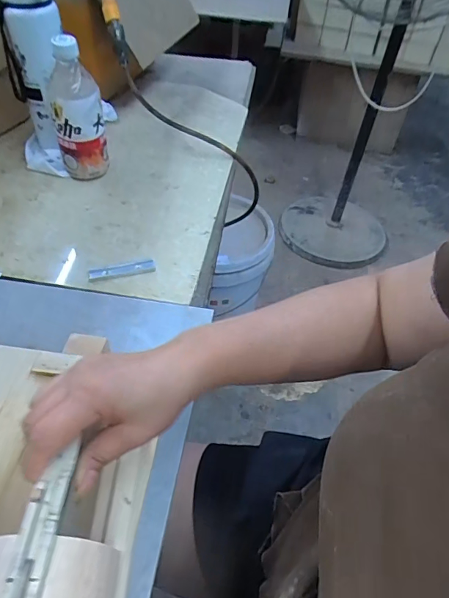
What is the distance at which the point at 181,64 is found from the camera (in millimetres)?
957

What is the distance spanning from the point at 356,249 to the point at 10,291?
136.6cm

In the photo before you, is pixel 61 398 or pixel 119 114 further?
pixel 119 114

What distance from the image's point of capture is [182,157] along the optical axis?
2.321 feet

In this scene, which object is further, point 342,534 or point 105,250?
point 105,250

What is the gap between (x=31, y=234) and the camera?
0.563 metres

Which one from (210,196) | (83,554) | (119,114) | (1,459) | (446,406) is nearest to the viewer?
(446,406)

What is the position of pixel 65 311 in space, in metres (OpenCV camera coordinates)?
(-0.179, 0.014, 0.481)

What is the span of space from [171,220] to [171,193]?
6.3 centimetres

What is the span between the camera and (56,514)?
233 mm

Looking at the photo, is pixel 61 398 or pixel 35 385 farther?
pixel 35 385

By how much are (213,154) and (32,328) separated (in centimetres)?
40.7

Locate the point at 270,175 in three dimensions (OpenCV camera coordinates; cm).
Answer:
(20.3, -54.8, 189.1)

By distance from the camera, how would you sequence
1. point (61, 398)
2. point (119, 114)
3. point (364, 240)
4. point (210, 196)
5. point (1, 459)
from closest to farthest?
point (61, 398) → point (1, 459) → point (210, 196) → point (119, 114) → point (364, 240)

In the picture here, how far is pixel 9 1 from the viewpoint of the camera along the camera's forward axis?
0.555 m

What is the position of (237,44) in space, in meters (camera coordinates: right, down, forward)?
(0.052, -1.033, 1.727)

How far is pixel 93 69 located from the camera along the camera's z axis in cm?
73.7

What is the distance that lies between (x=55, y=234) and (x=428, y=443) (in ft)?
1.701

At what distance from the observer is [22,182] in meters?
0.634

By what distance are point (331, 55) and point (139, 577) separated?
88.63 inches

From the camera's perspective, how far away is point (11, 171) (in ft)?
2.177

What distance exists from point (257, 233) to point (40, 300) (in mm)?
651

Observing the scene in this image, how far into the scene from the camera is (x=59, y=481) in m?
0.245
